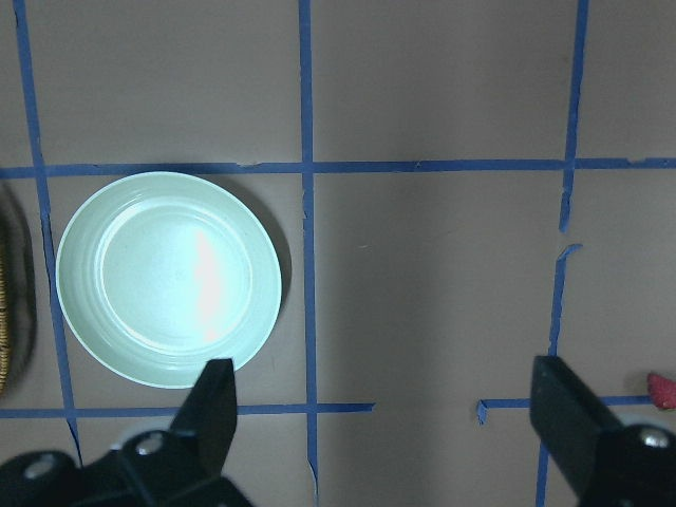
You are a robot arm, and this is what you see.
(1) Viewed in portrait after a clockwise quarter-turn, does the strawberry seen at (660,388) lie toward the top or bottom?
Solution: Bottom
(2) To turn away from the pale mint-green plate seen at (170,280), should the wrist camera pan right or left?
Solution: Right
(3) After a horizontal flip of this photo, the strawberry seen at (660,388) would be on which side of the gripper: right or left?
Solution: Left
